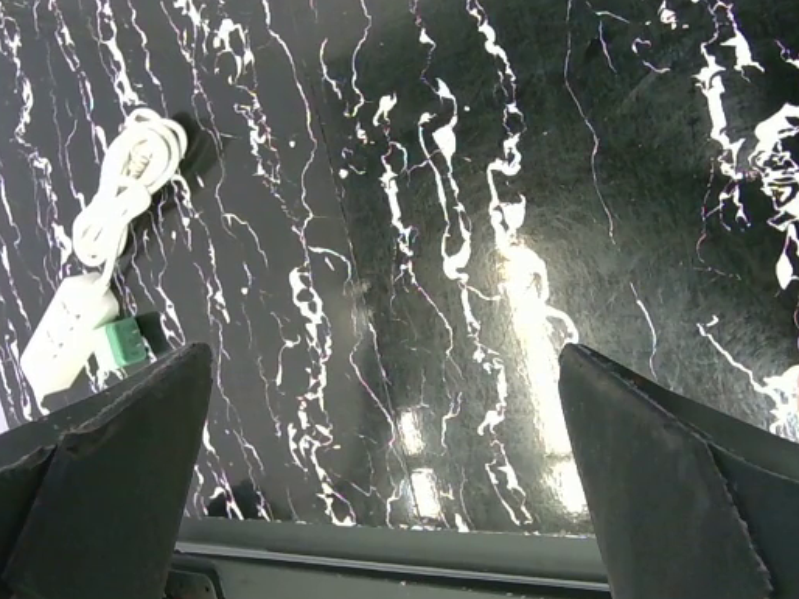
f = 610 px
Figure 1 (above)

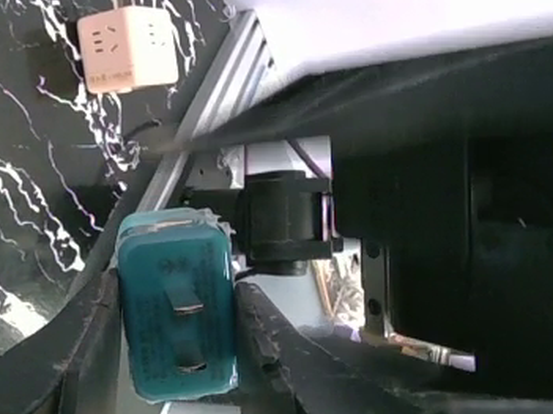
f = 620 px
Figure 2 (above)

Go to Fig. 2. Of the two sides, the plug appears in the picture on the left.
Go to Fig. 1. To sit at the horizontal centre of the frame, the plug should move right.
